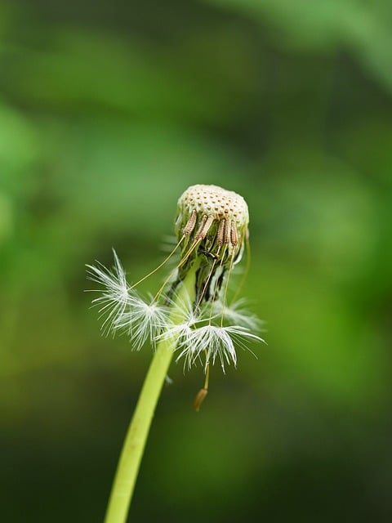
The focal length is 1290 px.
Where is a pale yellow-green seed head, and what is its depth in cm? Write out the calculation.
Location: (211, 233)
Endpoints: (207, 300), (213, 185)
Span in pixels = sqrt((213 - 207)^2 + (300 - 185)^2) = 115 px
Actual span ≈ 1.5 cm
Depth = focal length * actual span / span in pixels = 1290 * 1.5 / 115 = 16.8 cm
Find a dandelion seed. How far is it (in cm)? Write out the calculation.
Location: (110, 292)
Endpoints: (113, 249), (113, 331)
Span in pixels = 331 - 249 = 82 px
Actual span ≈ 1.2 cm
Depth = focal length * actual span / span in pixels = 1290 * 1.2 / 82 = 18.9 cm
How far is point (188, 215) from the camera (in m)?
0.174
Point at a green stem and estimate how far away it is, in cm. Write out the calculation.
Location: (146, 413)
Endpoints: (112, 520), (190, 270)
Span in pixels = sqrt((190 - 112)^2 + (520 - 270)^2) = 262 px
Actual span ≈ 3.5 cm
Depth = focal length * actual span / span in pixels = 1290 * 3.5 / 262 = 17.2 cm
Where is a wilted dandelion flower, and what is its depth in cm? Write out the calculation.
Location: (211, 271)
Endpoints: (154, 345), (234, 193)
Span in pixels = sqrt((234 - 154)^2 + (345 - 193)^2) = 172 px
Actual span ≈ 2.4 cm
Depth = focal length * actual span / span in pixels = 1290 * 2.4 / 172 = 18.0 cm
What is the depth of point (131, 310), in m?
0.187
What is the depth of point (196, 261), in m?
0.176
